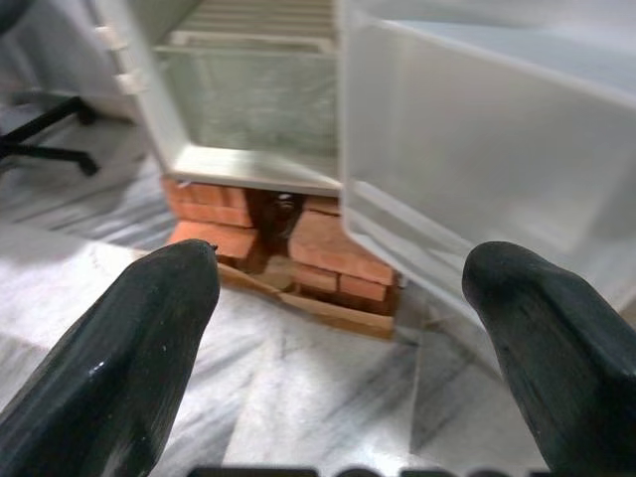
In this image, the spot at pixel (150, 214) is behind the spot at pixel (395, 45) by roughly 70.0 centimeters.
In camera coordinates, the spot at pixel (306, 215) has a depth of 82.2 centimeters.
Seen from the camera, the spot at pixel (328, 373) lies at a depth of 80.8 centimeters.
